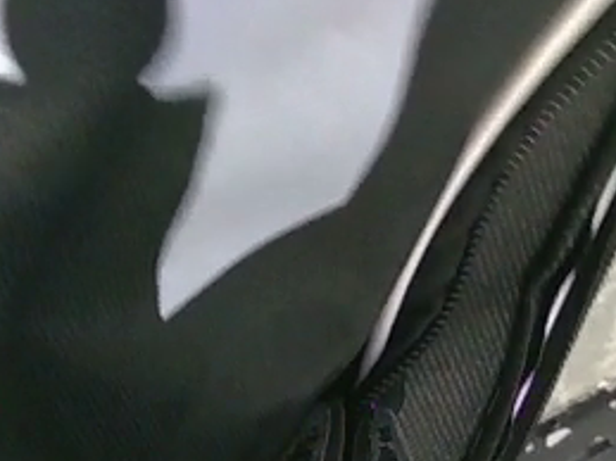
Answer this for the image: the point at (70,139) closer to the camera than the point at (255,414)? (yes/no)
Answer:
yes
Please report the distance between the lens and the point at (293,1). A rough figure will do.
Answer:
Somewhere near 114 mm.
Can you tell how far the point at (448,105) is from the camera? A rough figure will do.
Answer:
Depth: 131 mm.
